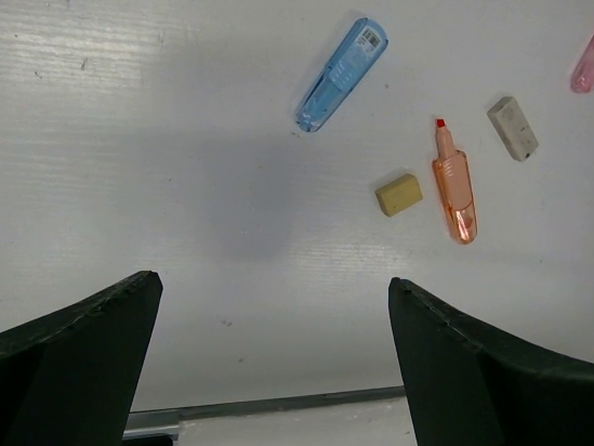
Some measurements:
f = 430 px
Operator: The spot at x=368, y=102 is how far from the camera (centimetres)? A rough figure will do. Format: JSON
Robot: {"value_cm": 32}
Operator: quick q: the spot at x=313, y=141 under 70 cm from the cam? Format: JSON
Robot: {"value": true}
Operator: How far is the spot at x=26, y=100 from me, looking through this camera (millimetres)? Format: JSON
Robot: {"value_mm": 258}
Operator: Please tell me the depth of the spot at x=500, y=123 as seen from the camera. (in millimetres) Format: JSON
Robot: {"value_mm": 346}
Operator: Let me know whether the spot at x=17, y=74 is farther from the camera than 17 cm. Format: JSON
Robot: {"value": true}
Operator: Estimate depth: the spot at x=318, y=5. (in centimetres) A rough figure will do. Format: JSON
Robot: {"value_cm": 29}
